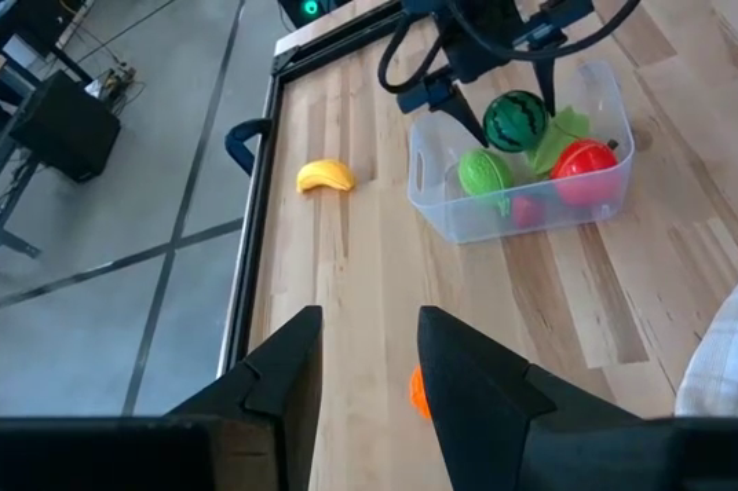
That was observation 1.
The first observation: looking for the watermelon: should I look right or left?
right
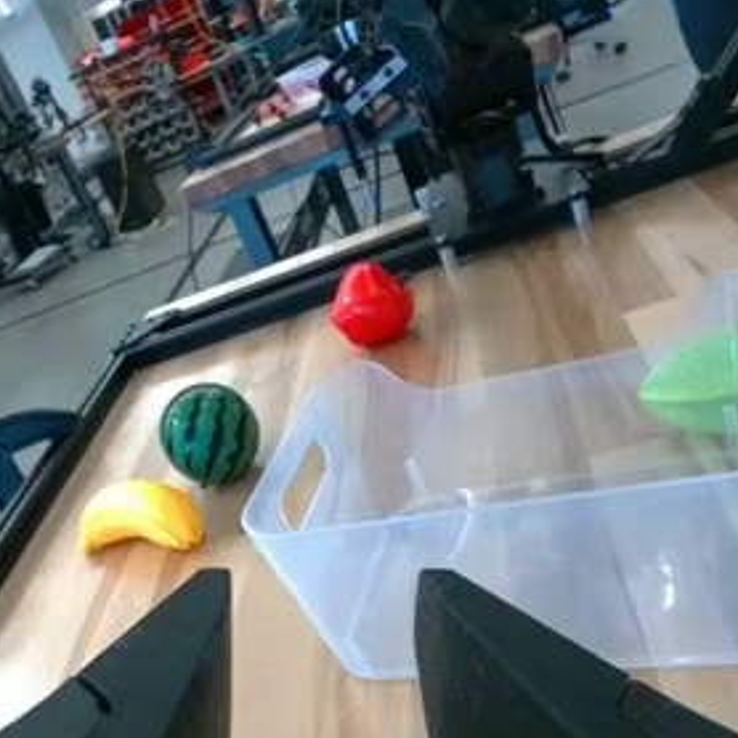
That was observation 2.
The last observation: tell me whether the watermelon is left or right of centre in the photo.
left
